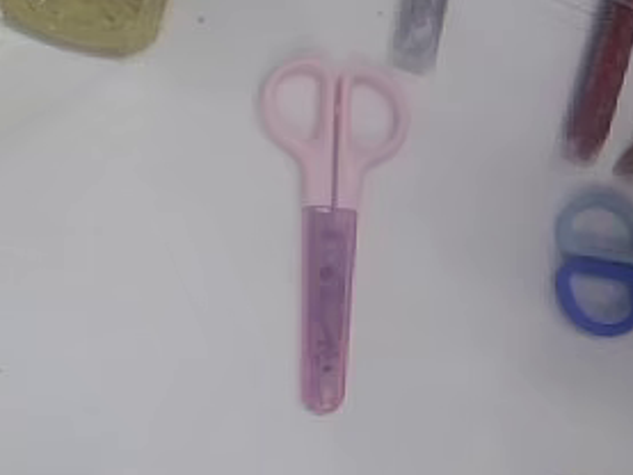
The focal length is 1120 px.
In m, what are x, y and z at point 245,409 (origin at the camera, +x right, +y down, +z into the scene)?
(-0.023, 0.055, 0.357)

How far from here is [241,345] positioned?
0.362m

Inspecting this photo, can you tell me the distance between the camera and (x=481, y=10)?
1.386ft

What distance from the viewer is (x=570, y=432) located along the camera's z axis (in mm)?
388

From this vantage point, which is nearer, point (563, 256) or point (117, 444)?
point (117, 444)

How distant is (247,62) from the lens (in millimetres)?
390

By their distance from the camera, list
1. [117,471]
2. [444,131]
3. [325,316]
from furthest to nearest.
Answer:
[444,131] > [325,316] > [117,471]

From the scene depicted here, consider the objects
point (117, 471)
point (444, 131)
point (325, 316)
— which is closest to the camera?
point (117, 471)

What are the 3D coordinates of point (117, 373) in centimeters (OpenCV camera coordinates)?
(-6.2, 4.3, 34.8)

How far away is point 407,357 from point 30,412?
0.125 m

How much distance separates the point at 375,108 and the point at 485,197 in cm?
5.0

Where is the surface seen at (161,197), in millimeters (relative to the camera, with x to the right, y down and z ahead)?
(-51, -13, 368)

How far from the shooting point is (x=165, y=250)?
14.31 inches

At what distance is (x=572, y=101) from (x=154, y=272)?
0.563 ft

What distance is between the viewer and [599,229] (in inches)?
16.25

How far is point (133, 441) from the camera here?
13.54 inches

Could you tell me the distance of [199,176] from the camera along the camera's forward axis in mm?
374

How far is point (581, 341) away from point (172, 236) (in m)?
0.149

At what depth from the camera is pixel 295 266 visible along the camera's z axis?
1.229ft

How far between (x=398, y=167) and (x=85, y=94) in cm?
11.0

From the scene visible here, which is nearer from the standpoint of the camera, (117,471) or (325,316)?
(117,471)

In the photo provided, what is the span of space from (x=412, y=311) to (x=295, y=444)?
0.203 ft

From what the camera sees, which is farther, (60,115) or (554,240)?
(554,240)
